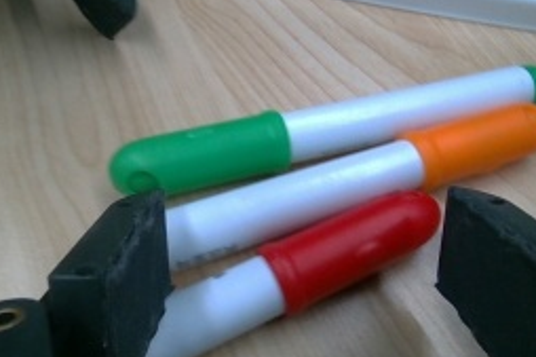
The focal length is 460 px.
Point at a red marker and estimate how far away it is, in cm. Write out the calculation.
Location: (347, 243)
Edges: (265, 245), (296, 312)
Size in the image = √((296 - 265)² + (312 - 245)²) = 74 px
Actual size ≈ 1.7 cm
Distance = focal length · actual size / size in the image = 460 · 1.7 / 74 = 10.6 cm
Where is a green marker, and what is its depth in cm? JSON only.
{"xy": [207, 155], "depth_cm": 11.8}
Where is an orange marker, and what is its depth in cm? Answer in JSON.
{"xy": [475, 138], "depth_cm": 12.7}
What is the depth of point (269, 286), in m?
0.10
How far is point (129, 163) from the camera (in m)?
0.12
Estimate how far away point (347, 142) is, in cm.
12.7
